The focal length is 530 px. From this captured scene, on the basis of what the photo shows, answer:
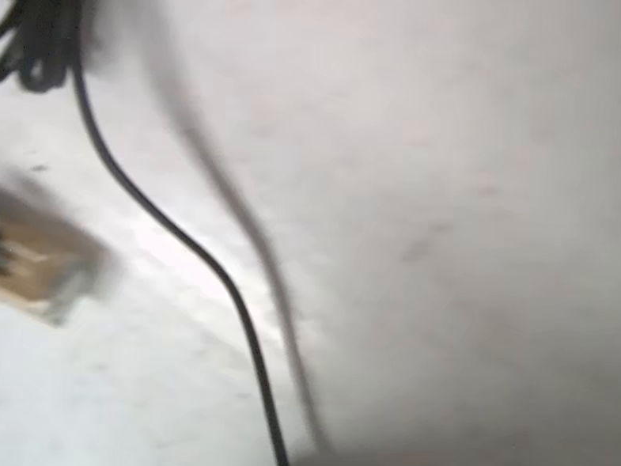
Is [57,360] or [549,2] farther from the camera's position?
[57,360]

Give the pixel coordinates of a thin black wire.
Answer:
[168,225]

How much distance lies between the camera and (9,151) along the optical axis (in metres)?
0.104

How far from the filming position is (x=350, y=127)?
0.285 feet

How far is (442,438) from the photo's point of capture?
92mm

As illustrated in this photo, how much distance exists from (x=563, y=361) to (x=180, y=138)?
72 millimetres

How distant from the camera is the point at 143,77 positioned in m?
0.094

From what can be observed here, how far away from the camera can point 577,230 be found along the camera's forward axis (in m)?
0.081

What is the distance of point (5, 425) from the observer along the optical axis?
11.6 centimetres

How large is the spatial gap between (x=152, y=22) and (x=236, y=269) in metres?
0.044

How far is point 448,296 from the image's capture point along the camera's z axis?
0.288 feet

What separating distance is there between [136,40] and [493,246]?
7.0 cm

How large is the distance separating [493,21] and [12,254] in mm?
90

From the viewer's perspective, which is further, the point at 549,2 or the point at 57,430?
the point at 57,430

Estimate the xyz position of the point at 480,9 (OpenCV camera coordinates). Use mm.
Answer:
(25, -32, 79)

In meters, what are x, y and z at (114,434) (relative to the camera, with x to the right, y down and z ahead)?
(-0.040, 0.038, 0.109)

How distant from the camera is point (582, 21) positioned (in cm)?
7.6

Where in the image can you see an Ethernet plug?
(1, 249)
